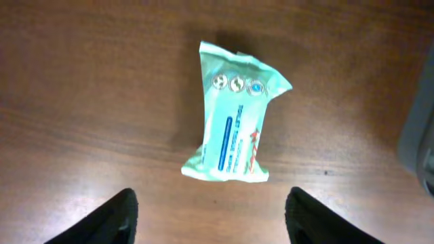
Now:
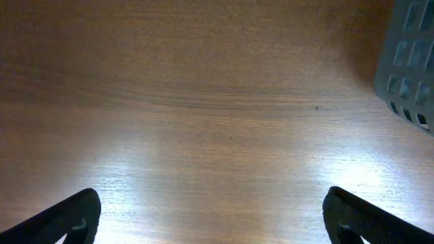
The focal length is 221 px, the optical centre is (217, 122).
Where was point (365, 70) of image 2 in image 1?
[388, 133]
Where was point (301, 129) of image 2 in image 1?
hidden
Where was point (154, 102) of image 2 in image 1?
[118, 150]
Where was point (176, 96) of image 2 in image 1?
[148, 145]
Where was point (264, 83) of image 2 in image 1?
[264, 137]
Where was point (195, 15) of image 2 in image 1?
[182, 45]
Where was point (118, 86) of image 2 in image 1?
[70, 125]
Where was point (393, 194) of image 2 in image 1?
out of view
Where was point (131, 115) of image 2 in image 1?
[85, 164]
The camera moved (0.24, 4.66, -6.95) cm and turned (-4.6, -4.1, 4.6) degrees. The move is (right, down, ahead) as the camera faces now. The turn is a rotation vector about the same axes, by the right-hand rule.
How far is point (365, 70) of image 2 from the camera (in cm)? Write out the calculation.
Match in image 1: (388, 133)
Lens distortion: small
Corrected for the turn = (388, 133) rotated by (4.6, 4.1, -4.6) degrees = (415, 100)
Shift in x = 415 - 365 = 50 px
Pixels from centre = 415 - 217 = 198 px
Depth = (focal length × move right - pixels from centre × move ahead) / shift = (221 × 0.24 - 198 × (-6.95)) / 50 = (53.04 - (-1376.1)) / 50 = 1429.14 / 50 = 28.6 cm
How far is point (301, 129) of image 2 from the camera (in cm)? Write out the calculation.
Match in image 1: hidden, so can't triangulate
Depth ≈ 31.9 cm
